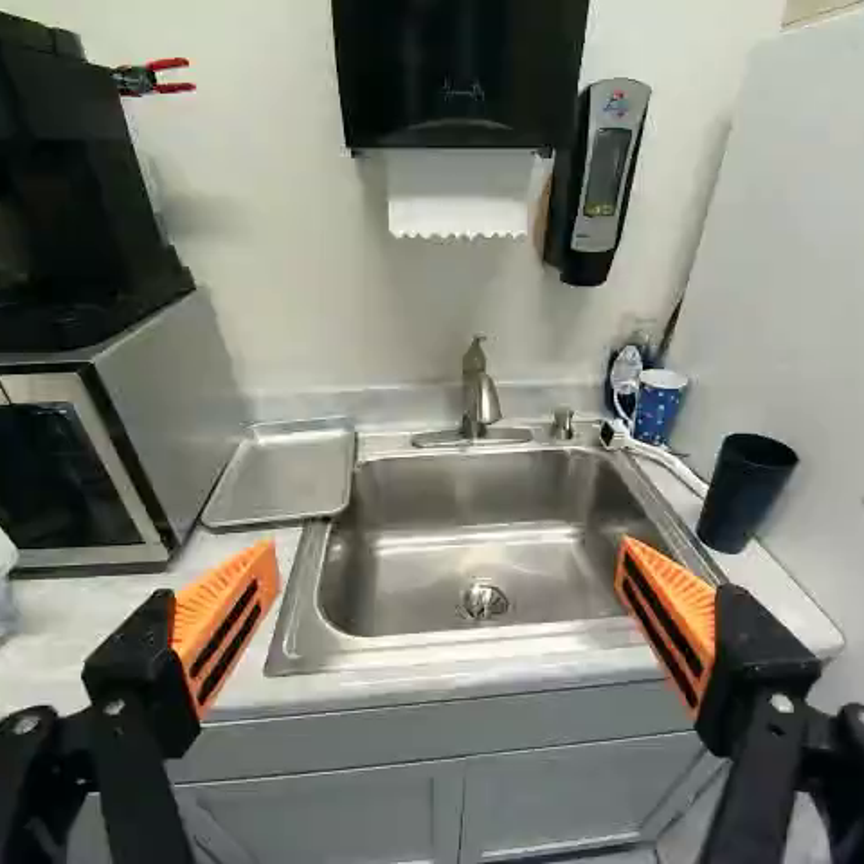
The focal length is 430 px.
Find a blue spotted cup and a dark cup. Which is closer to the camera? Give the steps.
Blue spotted cup: pixel (657, 409), depth ≈ 83.8 cm
Dark cup: pixel (747, 492), depth ≈ 59.2 cm
Comparison: 59.2 < 83.8
Answer: dark cup
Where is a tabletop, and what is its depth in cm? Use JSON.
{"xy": [74, 636], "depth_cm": 54.4}
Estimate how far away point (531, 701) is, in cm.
53.5
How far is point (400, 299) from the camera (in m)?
0.85
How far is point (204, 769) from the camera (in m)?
0.53
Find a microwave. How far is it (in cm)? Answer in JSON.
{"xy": [188, 423], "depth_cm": 67.3}
